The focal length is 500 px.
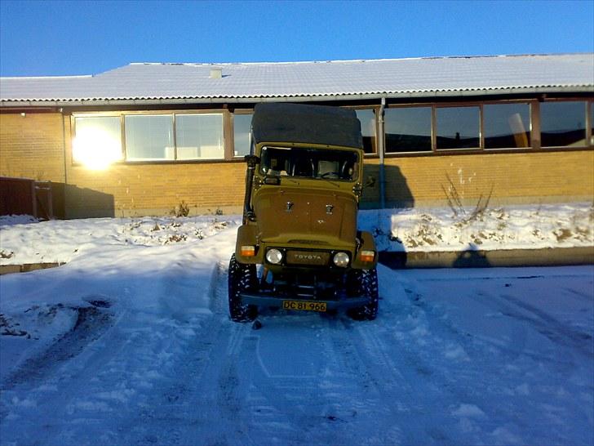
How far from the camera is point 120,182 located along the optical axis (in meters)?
14.7

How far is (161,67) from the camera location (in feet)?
65.4

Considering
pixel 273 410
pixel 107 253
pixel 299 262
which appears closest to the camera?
pixel 273 410

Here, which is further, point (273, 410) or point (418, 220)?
point (418, 220)

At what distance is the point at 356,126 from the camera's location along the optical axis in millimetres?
7730

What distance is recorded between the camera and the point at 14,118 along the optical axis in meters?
14.6

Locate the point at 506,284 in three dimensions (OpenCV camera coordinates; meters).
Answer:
(3.85, 1.13, 9.18)

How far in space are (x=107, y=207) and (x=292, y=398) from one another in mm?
11934

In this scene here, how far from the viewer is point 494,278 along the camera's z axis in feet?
32.3

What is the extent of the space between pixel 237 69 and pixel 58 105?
315 inches

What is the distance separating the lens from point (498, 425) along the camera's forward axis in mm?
3775

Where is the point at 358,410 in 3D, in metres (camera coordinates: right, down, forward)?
(0.50, 1.53, 4.07)

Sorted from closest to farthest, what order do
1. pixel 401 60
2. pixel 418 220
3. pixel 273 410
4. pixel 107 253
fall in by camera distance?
pixel 273 410
pixel 107 253
pixel 418 220
pixel 401 60

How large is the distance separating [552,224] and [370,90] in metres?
6.12

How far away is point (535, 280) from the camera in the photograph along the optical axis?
9.52 meters

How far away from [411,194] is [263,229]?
9.73 metres

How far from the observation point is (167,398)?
4273mm

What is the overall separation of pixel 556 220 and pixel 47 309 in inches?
439

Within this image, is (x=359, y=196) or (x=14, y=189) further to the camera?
(x=14, y=189)

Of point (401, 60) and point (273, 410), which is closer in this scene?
point (273, 410)

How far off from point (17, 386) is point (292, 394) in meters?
2.43

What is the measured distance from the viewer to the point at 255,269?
21.7 ft

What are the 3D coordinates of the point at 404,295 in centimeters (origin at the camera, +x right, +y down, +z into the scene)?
(173, 116, 802)
